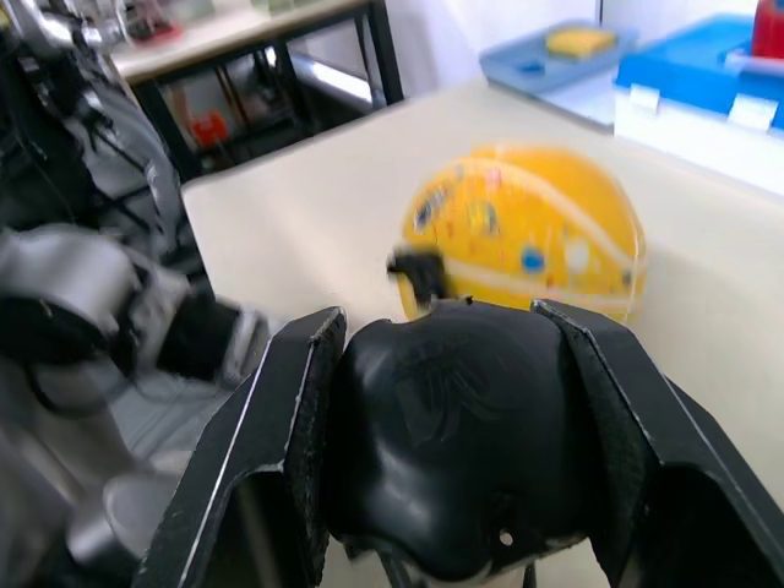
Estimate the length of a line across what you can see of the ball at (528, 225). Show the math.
Real span ≈ 15.2 cm
Edges: (408, 207), (644, 244)
Span in pixels = √((644 − 408)² + (244 − 207)²) = 239 px
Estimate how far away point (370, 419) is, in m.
0.070
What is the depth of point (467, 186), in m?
0.298
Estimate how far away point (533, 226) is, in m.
0.273
